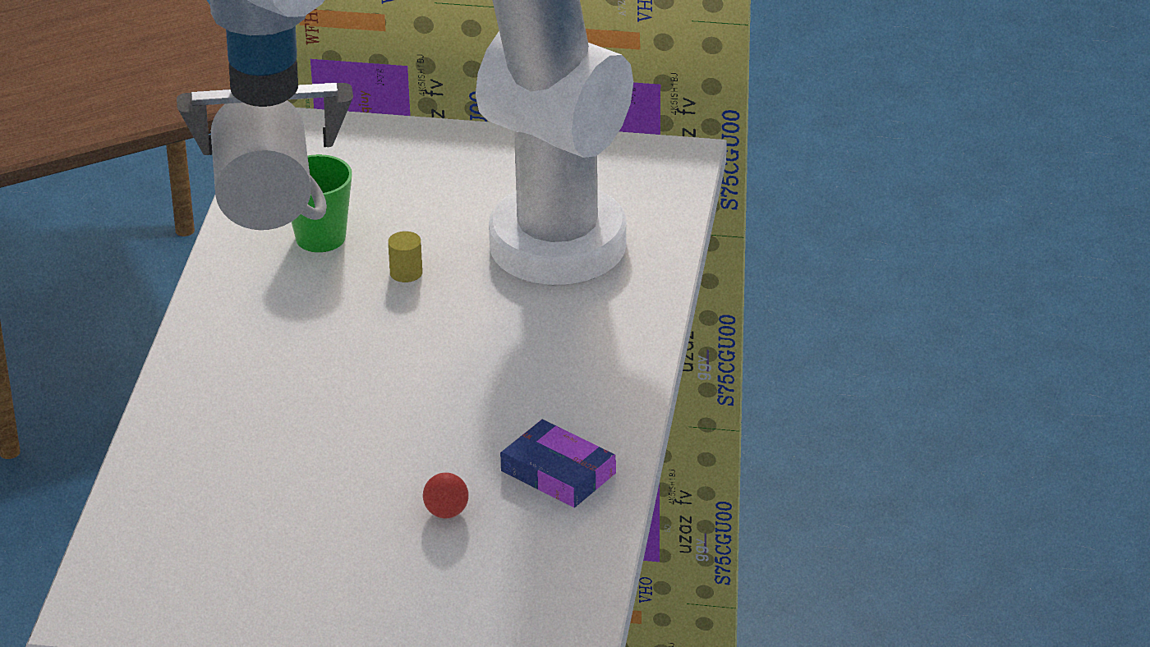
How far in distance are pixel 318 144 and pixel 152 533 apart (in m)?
0.624

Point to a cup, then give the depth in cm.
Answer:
[338, 205], 322.5 cm

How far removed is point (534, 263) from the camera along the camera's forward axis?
3.193 m

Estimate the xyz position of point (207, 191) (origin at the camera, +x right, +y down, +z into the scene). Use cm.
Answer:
(-54.6, -19.6, 485.0)

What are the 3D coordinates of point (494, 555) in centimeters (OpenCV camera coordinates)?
(-7.2, 20.6, 289.4)

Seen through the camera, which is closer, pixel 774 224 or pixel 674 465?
pixel 674 465

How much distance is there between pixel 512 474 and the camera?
2.976 metres

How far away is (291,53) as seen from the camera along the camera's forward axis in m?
2.704

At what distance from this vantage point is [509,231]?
3.224 m

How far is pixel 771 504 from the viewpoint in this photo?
13.997 feet

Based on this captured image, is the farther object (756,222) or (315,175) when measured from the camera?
(756,222)

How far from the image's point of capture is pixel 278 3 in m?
2.615

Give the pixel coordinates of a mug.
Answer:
(263,166)

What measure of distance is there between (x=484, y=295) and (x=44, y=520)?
4.119 feet

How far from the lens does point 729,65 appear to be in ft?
11.396

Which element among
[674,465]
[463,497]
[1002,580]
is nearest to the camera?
[463,497]

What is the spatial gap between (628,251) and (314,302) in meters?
0.318

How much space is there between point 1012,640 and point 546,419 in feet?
3.935

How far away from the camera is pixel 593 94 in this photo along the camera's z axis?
3096mm
